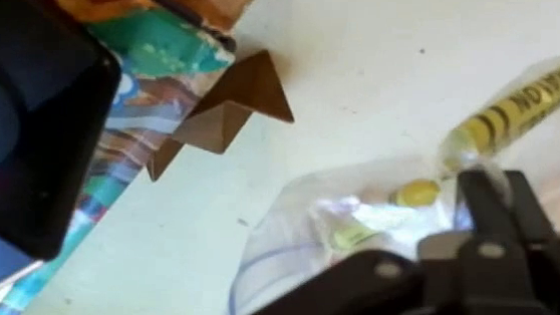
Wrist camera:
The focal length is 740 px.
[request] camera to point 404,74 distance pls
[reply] Estimated at 277 millimeters.
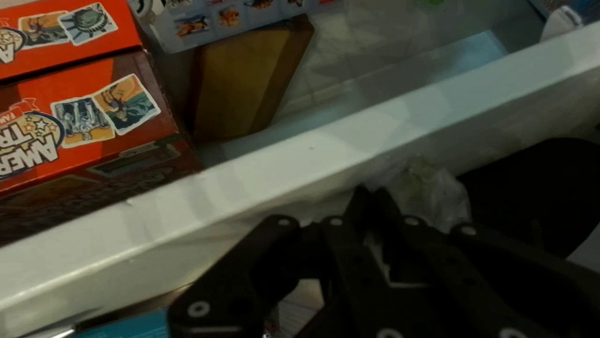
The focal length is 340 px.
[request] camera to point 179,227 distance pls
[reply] Estimated at 120 millimeters.
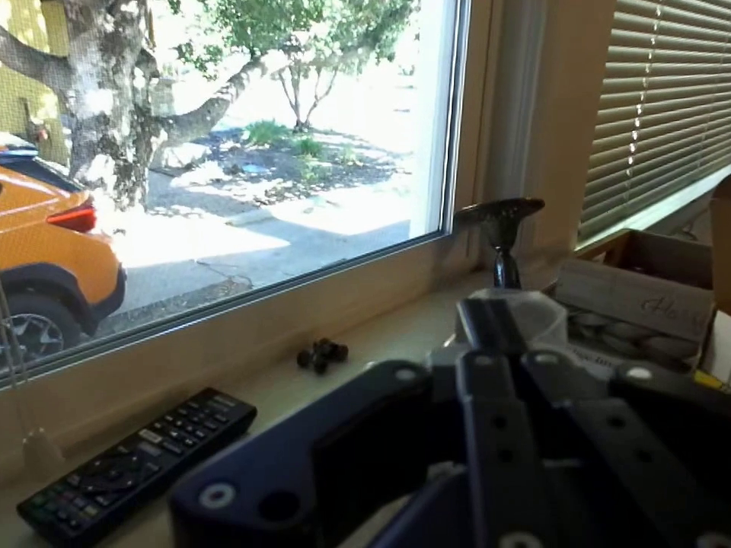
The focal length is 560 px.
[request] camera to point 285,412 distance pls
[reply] Estimated at 396 millimeters.
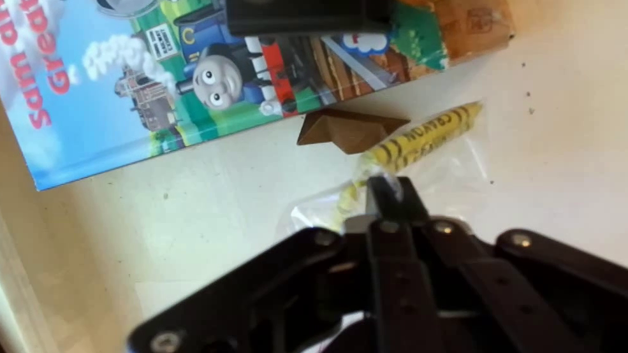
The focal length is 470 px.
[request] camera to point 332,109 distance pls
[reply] Estimated at 277 millimeters.
